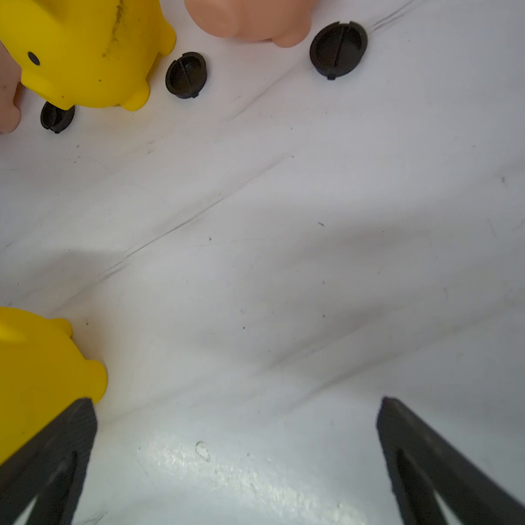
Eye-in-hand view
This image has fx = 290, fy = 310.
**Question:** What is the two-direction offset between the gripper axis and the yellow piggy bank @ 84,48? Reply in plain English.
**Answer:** The alignment correction needed for the yellow piggy bank @ 84,48 in the gripper's own frame is 3.7 inches to the left and 4.4 inches up.

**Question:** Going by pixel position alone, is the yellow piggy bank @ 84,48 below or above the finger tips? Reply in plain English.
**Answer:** In the picture, the yellow piggy bank @ 84,48 is above the finger tips.

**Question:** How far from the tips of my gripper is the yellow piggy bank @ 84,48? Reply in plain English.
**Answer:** The yellow piggy bank @ 84,48 is located 8.2 inches from the end effector's fingertips.

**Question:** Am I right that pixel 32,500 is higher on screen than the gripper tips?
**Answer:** No.

